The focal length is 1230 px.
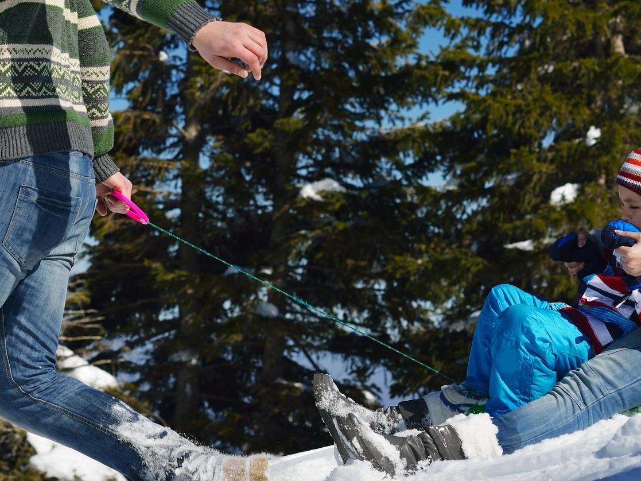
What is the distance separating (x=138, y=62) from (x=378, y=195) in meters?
3.72

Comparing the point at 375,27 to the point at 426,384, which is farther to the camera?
the point at 375,27

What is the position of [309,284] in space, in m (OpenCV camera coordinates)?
(-0.17, 0.60, 16.98)

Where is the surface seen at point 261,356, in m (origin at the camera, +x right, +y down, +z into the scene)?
(-0.82, 1.58, 17.07)

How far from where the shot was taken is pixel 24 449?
590 inches

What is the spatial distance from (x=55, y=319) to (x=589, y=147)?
11.0 m

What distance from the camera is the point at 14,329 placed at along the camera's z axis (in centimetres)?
280

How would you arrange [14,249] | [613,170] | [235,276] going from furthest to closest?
1. [235,276]
2. [613,170]
3. [14,249]

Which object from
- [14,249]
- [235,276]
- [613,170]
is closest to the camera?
[14,249]

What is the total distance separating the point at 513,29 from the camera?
14341 millimetres

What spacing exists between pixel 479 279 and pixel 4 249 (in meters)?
11.5

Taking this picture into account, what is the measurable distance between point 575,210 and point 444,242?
2.50m

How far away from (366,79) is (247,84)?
1598mm

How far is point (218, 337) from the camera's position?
15795 millimetres

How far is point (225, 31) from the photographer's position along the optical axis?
7.66 feet

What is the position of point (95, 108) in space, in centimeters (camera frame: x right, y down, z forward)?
(-53, -31, 290)

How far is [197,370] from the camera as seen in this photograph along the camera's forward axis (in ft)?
53.5

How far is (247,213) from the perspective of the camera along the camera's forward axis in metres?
17.0

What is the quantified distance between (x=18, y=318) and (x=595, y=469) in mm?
1273

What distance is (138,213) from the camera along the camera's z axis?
3.31m

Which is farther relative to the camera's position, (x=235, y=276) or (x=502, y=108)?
(x=235, y=276)

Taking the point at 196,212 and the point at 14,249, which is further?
the point at 196,212

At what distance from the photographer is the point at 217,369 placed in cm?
1733
